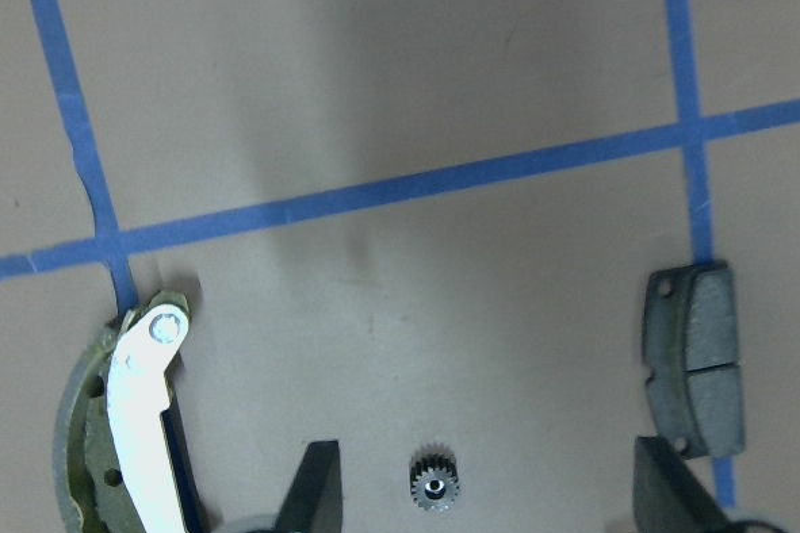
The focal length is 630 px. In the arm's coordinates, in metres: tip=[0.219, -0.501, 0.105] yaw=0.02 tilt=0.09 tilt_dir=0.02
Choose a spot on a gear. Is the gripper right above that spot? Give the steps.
Gear: at (435, 480)
Spot straight below the gripper: (445, 345)
Error right in the image: about -0.005 m
Error up in the image: about -0.061 m
Image right, in the arm's axes = (cos(yaw), sin(yaw)) = (cos(0.02), sin(0.02)) = (1.000, 0.020)
Image up, in the arm's axes = (-sin(yaw), cos(yaw)) = (-0.020, 1.000)
Move = error right * image right + error up * image up = -0.005 * (1.000, 0.020) + (-0.061) * (-0.020, 1.000) = (-0.004, -0.061) m
Goal = tip + move = (0.219, -0.501) + (-0.004, -0.061) = (0.215, -0.562) m
Length of the move = sqrt((-0.004)^2 + (-0.061)^2) = 0.061 m
Lined up (within 0.02 m)? 0.061 >= 0.02, so no
